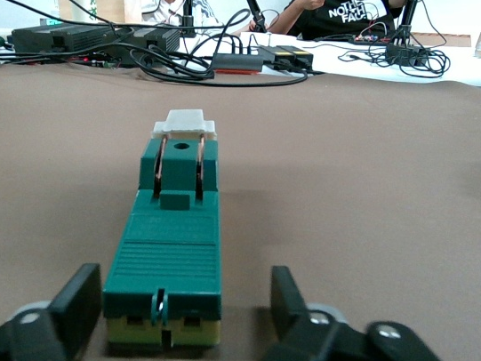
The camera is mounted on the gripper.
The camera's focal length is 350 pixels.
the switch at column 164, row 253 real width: 4.2 centimeters
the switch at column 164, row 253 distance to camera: 13.9 centimeters
